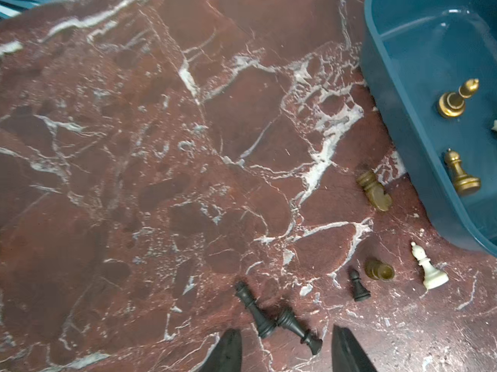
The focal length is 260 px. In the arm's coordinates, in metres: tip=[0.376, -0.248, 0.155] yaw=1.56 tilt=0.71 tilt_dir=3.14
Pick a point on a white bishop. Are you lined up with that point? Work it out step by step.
White bishop: pixel (430, 267)
Going straight down, the gripper lands at: (286, 292)
Error right in the picture ≈ 0.125 m
Error up in the picture ≈ 0.020 m
Picture right, in the arm's axes = (cos(yaw), sin(yaw)) = (cos(1.56), sin(1.56)) = (0.011, 1.000)
Picture up, in the arm's axes = (-sin(yaw), cos(yaw)) = (-1.000, 0.011)
Move = error right × picture right + error up × picture up = 0.125 × (0.011, 1.000) + 0.020 × (-1.000, 0.011) = (-0.019, 0.125) m
New position = tip + move = (0.376, -0.248) + (-0.019, 0.125) = (0.357, -0.123) m
Length of the move = √((-0.019)² + 0.125²) = 0.126 m
Lined up (within 0.02 m)? 0.126 ≥ 0.02, so no
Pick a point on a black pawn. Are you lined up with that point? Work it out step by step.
Black pawn: pixel (357, 285)
Going straight down, the gripper lands at: (286, 292)
Error right in the picture ≈ 0.062 m
Error up in the picture ≈ 0.006 m
Picture right, in the arm's axes = (cos(yaw), sin(yaw)) = (cos(1.56), sin(1.56)) = (0.011, 1.000)
Picture up, in the arm's axes = (-sin(yaw), cos(yaw)) = (-1.000, 0.011)
Move = error right × picture right + error up × picture up = 0.062 × (0.011, 1.000) + 0.006 × (-1.000, 0.011) = (-0.005, 0.062) m
New position = tip + move = (0.376, -0.248) + (-0.005, 0.062) = (0.371, -0.186) m
Length of the move = √((-0.005)² + 0.062²) = 0.062 m
Lined up (within 0.02 m)? 0.062 ≥ 0.02, so no
